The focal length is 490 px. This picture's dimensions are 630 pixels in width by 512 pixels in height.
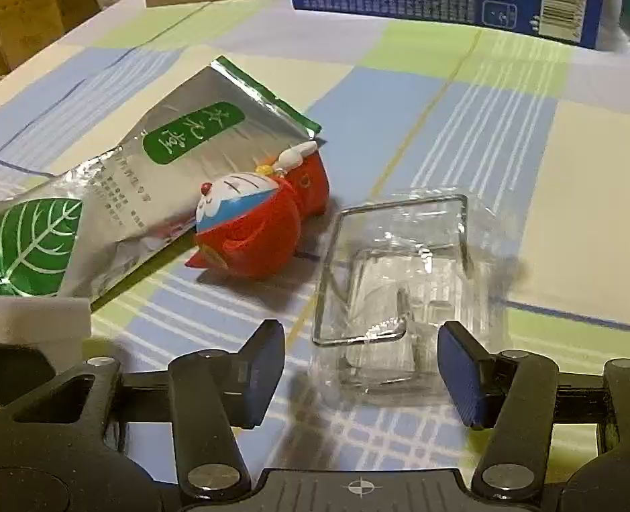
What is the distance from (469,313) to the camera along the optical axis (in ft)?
0.48

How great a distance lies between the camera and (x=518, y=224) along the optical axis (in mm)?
224

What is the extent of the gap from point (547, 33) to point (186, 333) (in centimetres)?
35.0

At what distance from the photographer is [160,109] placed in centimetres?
25.3

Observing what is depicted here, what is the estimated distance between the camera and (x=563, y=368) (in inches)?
6.75

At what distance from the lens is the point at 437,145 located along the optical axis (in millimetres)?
271

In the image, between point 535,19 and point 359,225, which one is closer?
point 359,225

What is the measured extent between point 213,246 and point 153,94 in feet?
0.69

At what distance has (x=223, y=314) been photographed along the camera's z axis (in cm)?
21.0

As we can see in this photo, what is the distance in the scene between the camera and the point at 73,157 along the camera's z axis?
0.31m

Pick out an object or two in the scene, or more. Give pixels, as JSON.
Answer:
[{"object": "clear plastic tray", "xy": [402, 278]}]

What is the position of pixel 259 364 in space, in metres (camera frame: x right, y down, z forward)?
(-0.012, 0.024, 0.110)

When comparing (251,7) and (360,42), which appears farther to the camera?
(251,7)

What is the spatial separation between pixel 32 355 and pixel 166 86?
0.916ft

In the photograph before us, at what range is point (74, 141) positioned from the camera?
0.32 meters

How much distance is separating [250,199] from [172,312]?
0.204 ft

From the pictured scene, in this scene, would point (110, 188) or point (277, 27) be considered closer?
point (110, 188)

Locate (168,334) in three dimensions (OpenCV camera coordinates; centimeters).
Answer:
(-6.2, 3.4, 20.6)
